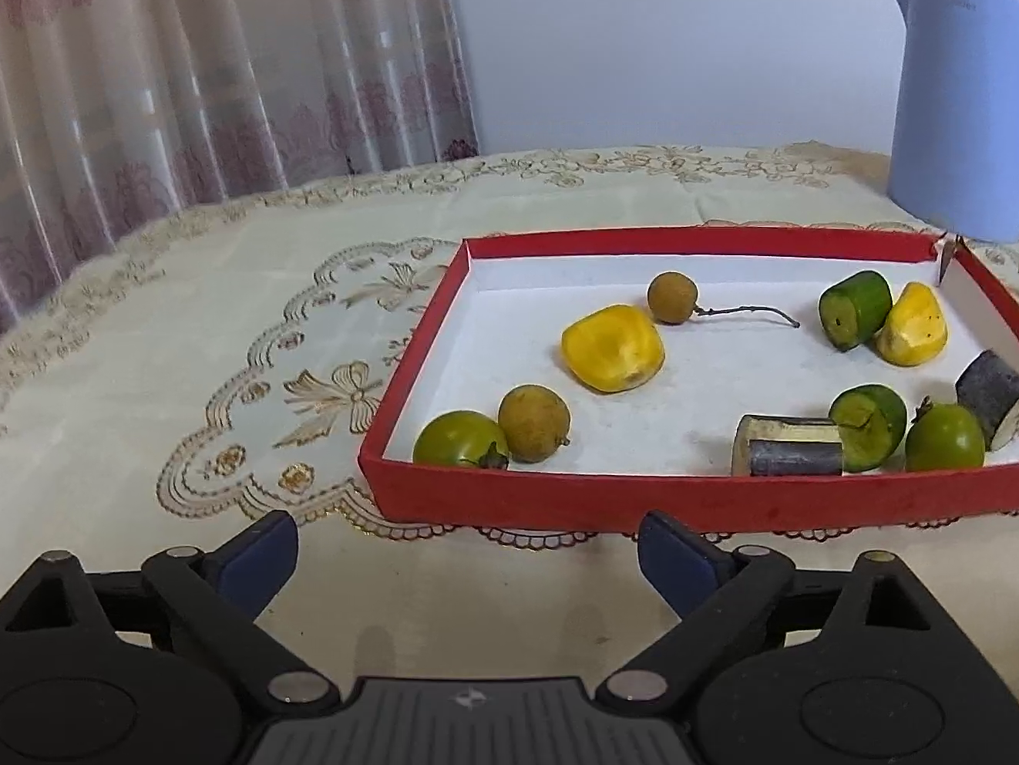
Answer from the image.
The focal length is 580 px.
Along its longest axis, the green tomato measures 1.3 inches.
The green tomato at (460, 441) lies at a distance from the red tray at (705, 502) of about 3.4 inches.
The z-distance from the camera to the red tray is 6.7 inches.
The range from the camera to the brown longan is 8.3 inches.
